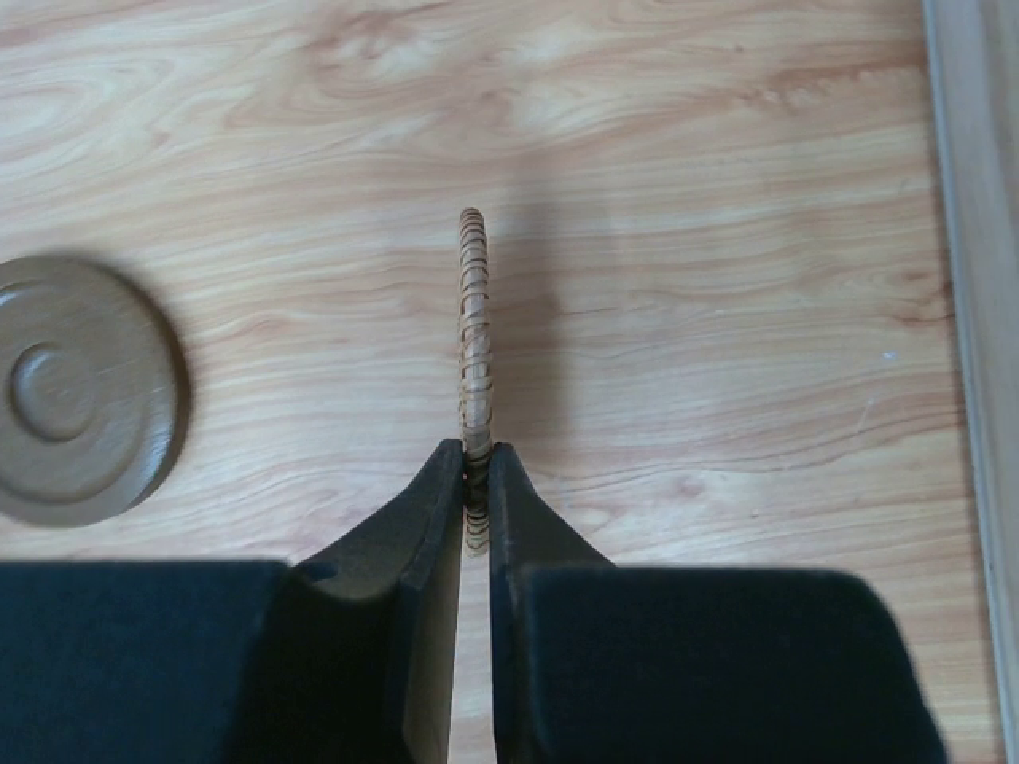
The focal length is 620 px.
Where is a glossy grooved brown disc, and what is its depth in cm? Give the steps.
Location: (93, 382)
Edges: (93, 265), (93, 521)
Size in the image = 521 - 265 = 256 px
Physical size ≈ 10.3 cm
Depth = focal length × physical size / size in the image = 620 × 10.3 / 256 = 24.9 cm
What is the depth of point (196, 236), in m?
0.244
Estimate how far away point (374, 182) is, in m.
0.234
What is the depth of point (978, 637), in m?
0.218
